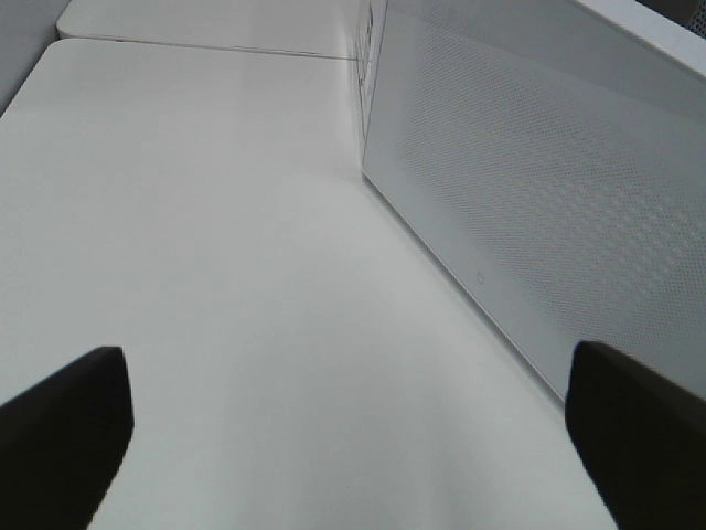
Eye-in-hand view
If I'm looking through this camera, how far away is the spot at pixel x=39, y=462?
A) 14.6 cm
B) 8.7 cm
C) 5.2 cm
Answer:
B
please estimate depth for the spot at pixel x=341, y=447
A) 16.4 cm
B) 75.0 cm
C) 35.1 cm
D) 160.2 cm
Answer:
C
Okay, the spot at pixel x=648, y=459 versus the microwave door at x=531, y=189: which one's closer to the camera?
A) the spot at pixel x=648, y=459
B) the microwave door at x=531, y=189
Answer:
A
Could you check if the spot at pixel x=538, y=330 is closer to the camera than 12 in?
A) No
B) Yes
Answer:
A
